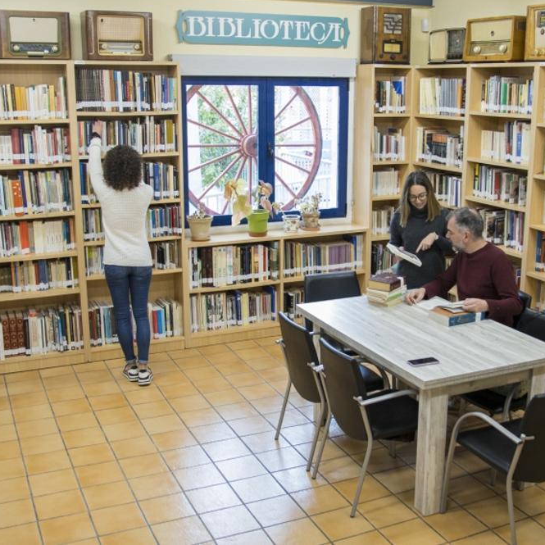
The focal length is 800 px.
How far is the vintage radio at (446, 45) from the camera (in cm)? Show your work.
Edge pixels: (428, 44), (464, 44)
Real span ≈ 30.2 cm
Apparent span = 464 - 428 = 36 px
Distance from the camera = focal length * real span / apparent span = 800 * 30.2 / 36 = 671.1 cm
